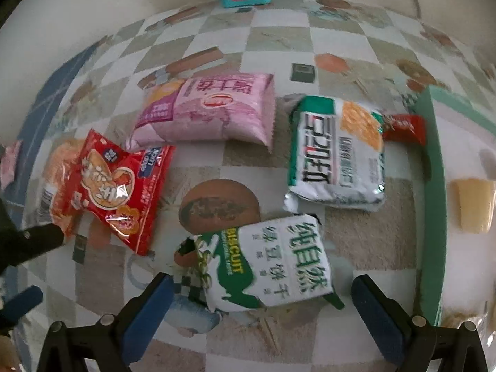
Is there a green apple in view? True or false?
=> false
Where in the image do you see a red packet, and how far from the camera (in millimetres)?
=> column 119, row 189, 110 mm
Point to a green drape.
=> The camera can't see the green drape from here.
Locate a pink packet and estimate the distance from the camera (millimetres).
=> column 212, row 109, 106 mm
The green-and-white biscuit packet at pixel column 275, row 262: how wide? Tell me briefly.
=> 40 mm, roughly.
